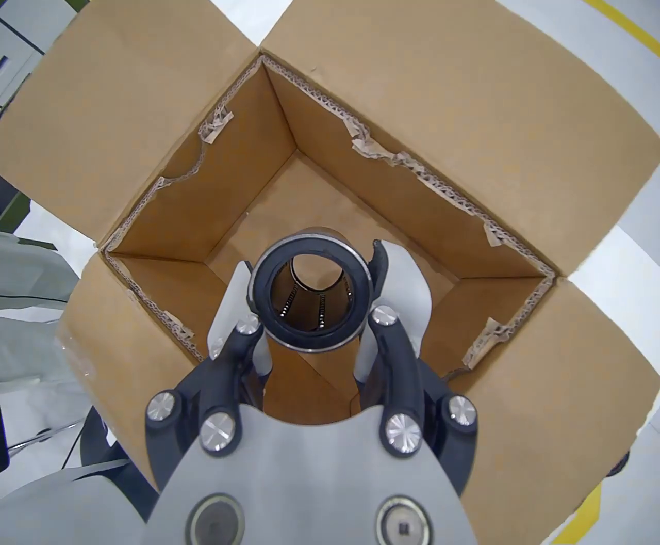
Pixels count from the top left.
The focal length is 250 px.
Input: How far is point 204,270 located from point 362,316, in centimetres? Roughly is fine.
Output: 31 cm
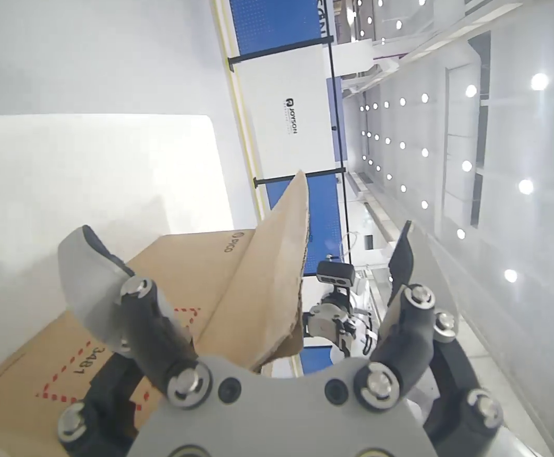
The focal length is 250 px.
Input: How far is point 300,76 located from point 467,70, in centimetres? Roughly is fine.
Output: 407 cm
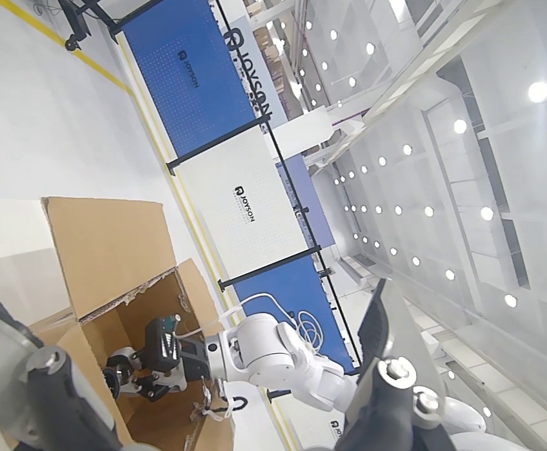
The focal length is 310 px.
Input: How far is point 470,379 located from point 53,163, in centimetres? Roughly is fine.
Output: 703 cm
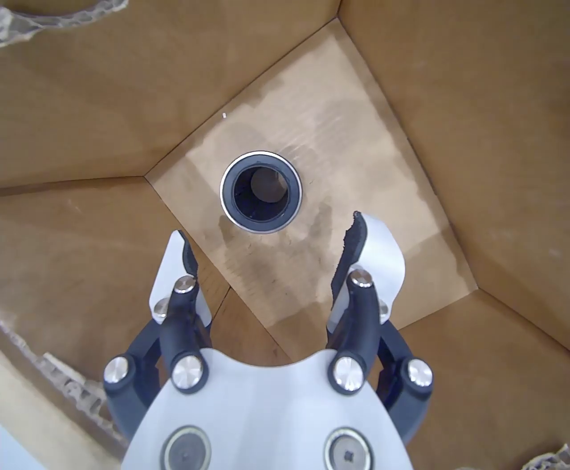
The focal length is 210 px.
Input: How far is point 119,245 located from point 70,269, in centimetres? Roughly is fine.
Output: 4 cm
